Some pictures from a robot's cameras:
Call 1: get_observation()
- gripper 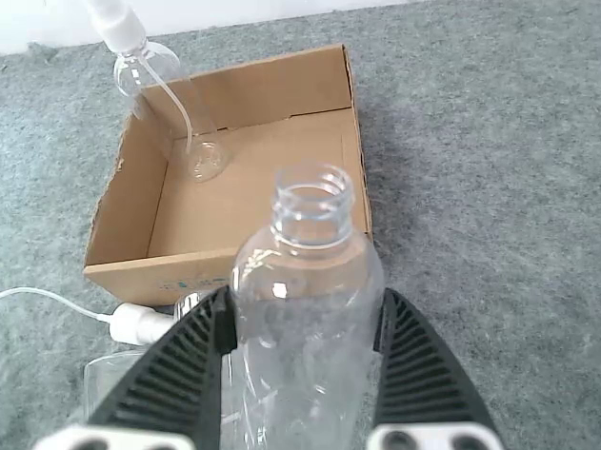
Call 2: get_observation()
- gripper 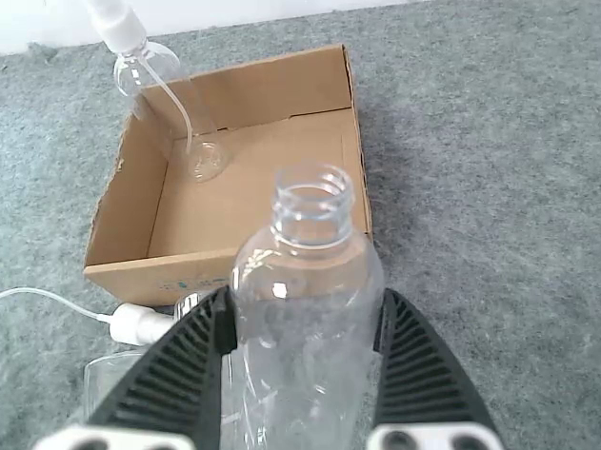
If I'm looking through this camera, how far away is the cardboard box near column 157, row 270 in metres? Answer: About 0.300 m from the camera.
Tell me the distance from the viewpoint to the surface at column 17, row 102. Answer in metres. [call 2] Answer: Approximately 0.570 m.
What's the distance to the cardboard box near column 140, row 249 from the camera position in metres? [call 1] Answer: About 0.379 m from the camera.
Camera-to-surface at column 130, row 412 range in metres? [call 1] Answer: About 0.088 m from the camera.
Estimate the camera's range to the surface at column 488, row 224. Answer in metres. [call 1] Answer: About 0.335 m from the camera.
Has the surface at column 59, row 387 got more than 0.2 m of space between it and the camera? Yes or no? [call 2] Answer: Yes.
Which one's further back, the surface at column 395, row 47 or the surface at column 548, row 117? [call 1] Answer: The surface at column 395, row 47, by depth.
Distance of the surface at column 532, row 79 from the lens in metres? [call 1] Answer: 0.407 m, roughly.
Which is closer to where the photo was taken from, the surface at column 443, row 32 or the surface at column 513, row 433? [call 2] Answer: It's the surface at column 513, row 433.
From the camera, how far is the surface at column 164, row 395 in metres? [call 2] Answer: Roughly 0.093 m from the viewpoint.
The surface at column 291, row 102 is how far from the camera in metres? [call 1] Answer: 0.425 m or so.
